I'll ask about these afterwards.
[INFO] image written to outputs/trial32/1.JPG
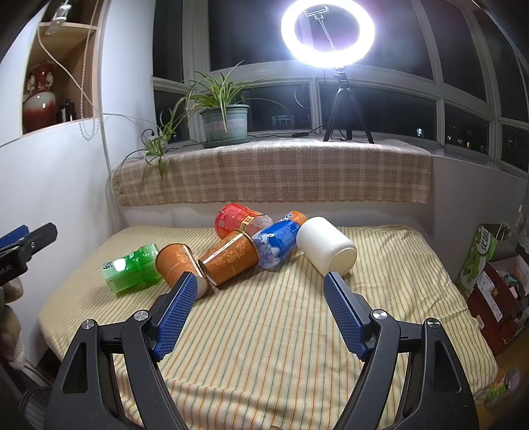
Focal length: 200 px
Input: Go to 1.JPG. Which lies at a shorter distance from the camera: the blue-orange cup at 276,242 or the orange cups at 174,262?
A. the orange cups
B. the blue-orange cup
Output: A. the orange cups
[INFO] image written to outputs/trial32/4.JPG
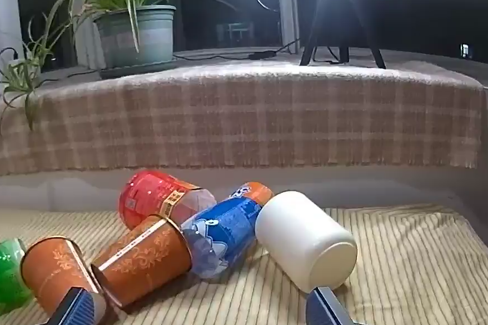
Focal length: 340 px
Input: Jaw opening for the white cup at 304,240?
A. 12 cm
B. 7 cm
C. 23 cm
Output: B. 7 cm
